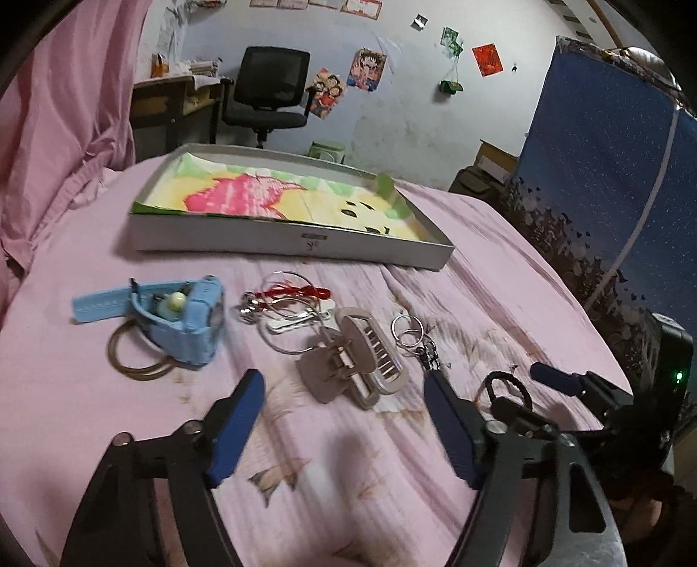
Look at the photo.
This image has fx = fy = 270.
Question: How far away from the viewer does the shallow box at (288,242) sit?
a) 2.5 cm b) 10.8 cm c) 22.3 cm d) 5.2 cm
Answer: c) 22.3 cm

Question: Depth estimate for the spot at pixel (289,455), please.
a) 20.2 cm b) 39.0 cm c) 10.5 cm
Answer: c) 10.5 cm

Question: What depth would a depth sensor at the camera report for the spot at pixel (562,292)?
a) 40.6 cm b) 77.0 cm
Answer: a) 40.6 cm

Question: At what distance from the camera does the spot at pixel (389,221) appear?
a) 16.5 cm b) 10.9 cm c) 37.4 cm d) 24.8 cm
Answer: c) 37.4 cm

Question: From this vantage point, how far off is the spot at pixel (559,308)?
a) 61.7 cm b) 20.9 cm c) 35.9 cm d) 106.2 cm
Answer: c) 35.9 cm

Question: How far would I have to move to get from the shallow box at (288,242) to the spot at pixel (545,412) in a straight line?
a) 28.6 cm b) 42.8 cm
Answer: a) 28.6 cm

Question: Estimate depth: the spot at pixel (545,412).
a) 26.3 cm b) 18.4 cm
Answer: b) 18.4 cm

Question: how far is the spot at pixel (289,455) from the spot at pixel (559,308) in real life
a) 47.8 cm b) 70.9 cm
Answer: a) 47.8 cm

